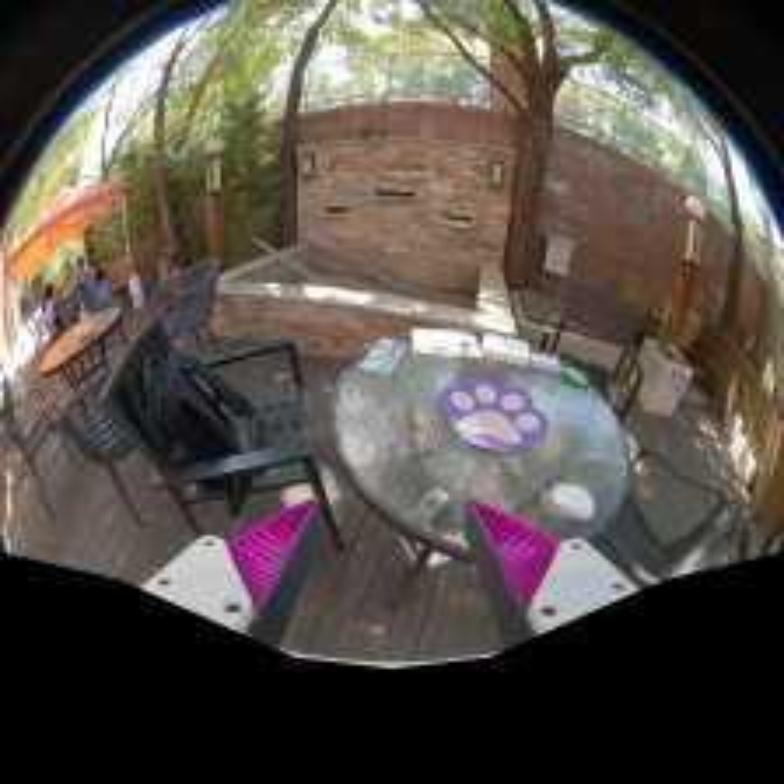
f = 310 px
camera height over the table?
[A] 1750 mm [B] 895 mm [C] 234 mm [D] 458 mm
D
